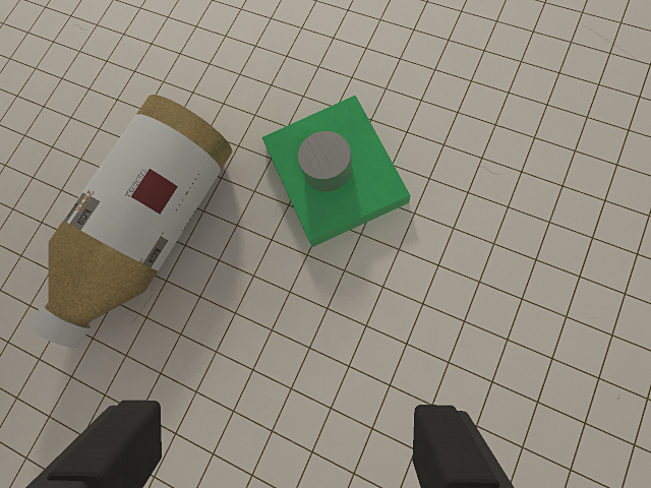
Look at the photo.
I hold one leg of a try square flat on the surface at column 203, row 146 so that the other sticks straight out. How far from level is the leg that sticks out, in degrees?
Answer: Approx. 32 deg
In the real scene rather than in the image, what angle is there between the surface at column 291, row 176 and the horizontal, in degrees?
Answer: Approx. 0 deg
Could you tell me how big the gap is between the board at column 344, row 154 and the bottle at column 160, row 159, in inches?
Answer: Approx. 1 inch
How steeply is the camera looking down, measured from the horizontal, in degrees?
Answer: Approx. 73 deg
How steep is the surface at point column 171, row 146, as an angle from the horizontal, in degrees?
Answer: Approx. 29 deg
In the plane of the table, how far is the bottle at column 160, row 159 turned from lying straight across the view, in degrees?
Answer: Approx. 61 deg
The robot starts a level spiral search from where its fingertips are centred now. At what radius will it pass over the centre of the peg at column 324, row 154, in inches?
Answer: Approx. 6 inches
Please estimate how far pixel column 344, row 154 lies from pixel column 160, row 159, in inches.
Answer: Approx. 4 inches
